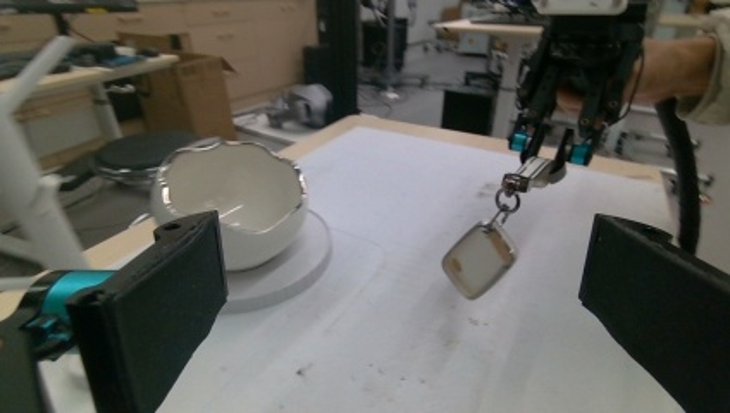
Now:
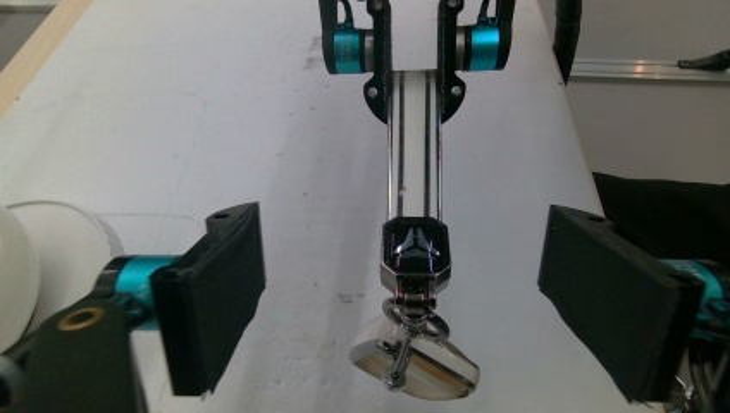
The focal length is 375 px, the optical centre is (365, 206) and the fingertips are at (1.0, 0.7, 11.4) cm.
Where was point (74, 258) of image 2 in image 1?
[308, 239]
